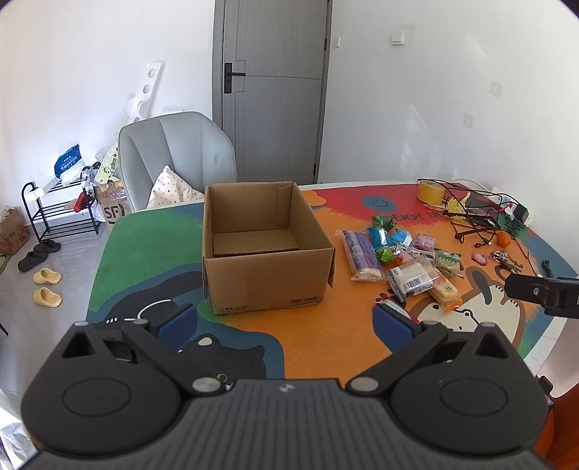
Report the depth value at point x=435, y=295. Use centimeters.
~37.1 centimeters.

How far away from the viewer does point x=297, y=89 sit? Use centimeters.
~180.9 centimeters.

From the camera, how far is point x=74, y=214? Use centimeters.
~164.5 centimeters.

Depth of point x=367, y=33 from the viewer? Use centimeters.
~121.5 centimeters.

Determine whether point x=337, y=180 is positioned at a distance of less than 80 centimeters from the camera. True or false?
False.

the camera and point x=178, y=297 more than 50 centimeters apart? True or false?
False.

